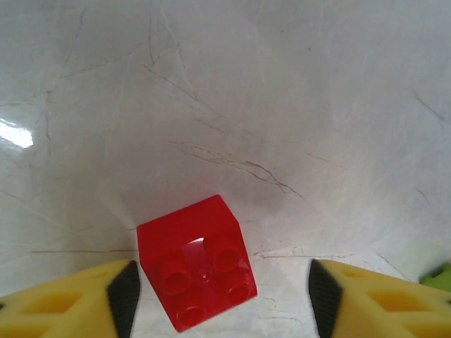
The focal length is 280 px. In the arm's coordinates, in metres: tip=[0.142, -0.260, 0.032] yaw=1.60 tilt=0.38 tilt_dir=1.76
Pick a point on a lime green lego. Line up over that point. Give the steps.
Lime green lego: pixel (439, 281)
Spot straight below the gripper: (223, 274)
Gap right in the image ≈ 0.140 m
Gap up in the image ≈ -0.058 m
Image right, in the arm's axes = (cos(yaw), sin(yaw)) = (cos(1.60), sin(1.60)) = (-0.029, 1.000)
Image up, in the arm's axes = (-sin(yaw), cos(yaw)) = (-1.000, -0.029)
Move = gap right × image right + gap up × image up = 0.140 × (-0.029, 1.000) + (-0.058) × (-1.000, -0.029) = (0.054, 0.142) m
Target = tip + move = (0.142, -0.260) + (0.054, 0.142) = (0.196, -0.118) m
Length of the move = √(0.054² + 0.142²) = 0.152 m
Lined up before moving (within 0.02 m)? 0.152 ≥ 0.02, so no
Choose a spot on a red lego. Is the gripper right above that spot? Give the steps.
Red lego: pixel (193, 255)
Spot straight below the gripper: (223, 274)
Gap right in the image ≈ -0.010 m
Gap up in the image ≈ 0.012 m
Image right, in the arm's axes = (cos(yaw), sin(yaw)) = (cos(1.60), sin(1.60)) = (-0.029, 1.000)
Image up, in the arm's axes = (-sin(yaw), cos(yaw)) = (-1.000, -0.029)
Move = gap right × image right + gap up × image up = -0.010 × (-0.029, 1.000) + 0.012 × (-1.000, -0.029) = (-0.012, -0.010) m
Target = tip + move = (0.142, -0.260) + (-0.012, -0.010) = (0.130, -0.270) m
Length of the move = √((-0.012)² + (-0.010)²) = 0.016 m
Lined up (within 0.02 m)? 0.016 < 0.02, so yes
